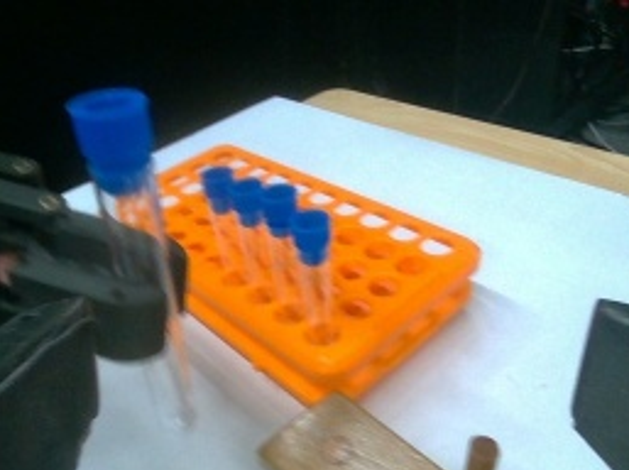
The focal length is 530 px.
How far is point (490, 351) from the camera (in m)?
0.292
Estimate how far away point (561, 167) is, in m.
0.461
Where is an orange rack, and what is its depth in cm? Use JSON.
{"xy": [405, 263], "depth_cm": 28.9}
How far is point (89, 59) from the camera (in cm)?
103.7
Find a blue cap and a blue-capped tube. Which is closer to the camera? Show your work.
Blue cap: at (111, 116), depth: about 10.8 cm
Blue-capped tube: at (312, 221), depth: about 21.0 cm
Depths: 10.8 < 21.0
Answer: blue cap
